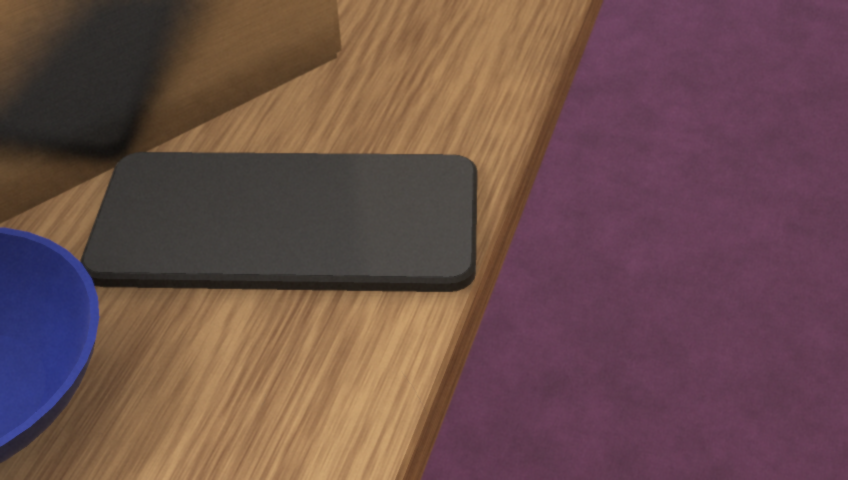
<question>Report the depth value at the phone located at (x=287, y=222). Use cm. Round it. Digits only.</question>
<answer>45</answer>
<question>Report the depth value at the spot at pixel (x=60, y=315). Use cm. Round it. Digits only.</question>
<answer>41</answer>
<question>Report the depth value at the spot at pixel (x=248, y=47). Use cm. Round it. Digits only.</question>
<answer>50</answer>
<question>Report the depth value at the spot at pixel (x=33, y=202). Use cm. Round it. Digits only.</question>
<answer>47</answer>
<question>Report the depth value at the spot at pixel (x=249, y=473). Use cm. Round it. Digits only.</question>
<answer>37</answer>
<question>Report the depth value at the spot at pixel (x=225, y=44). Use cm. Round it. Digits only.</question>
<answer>49</answer>
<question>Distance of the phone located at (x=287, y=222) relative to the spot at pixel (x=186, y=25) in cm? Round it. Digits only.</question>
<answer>10</answer>
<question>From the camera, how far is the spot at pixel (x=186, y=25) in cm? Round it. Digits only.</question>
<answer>47</answer>
